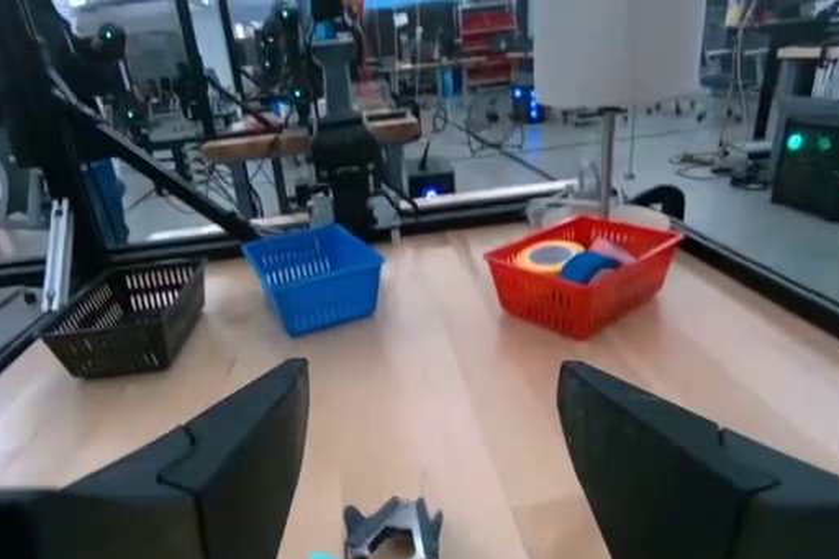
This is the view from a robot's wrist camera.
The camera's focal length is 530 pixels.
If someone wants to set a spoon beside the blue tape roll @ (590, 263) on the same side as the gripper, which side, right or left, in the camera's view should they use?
left
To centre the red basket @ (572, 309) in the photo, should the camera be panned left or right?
right
